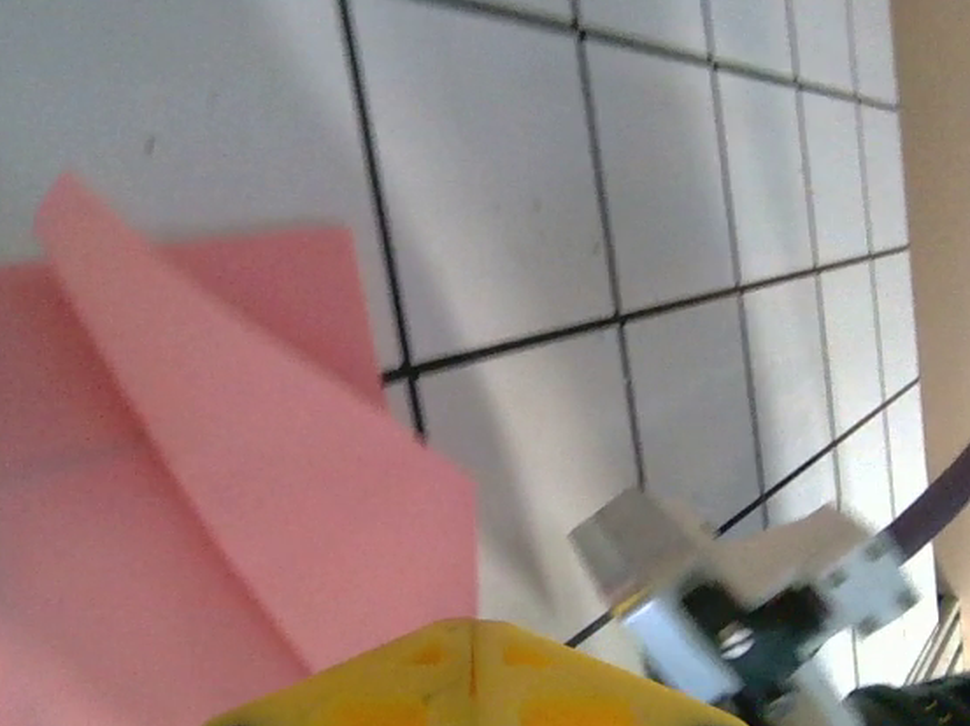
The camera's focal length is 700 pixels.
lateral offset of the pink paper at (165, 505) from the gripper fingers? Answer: 0.061 metres left
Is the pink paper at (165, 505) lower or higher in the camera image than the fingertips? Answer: Higher
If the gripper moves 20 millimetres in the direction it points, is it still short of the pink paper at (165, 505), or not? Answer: Yes
